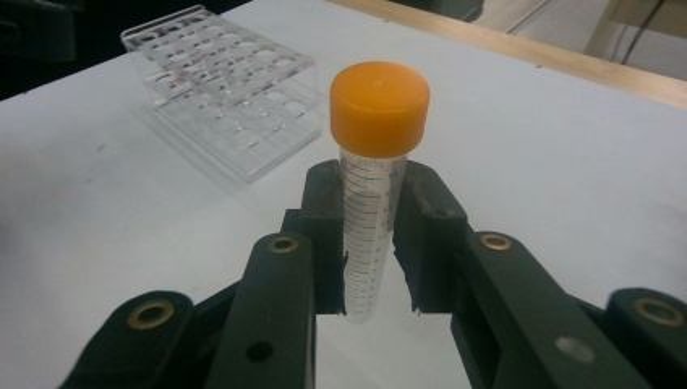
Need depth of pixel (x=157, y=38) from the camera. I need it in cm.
29.4

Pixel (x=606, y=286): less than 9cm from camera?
No

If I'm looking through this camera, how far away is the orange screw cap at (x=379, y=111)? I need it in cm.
6.4

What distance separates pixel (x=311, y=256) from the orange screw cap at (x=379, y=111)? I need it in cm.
3.1

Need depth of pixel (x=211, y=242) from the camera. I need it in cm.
24.1

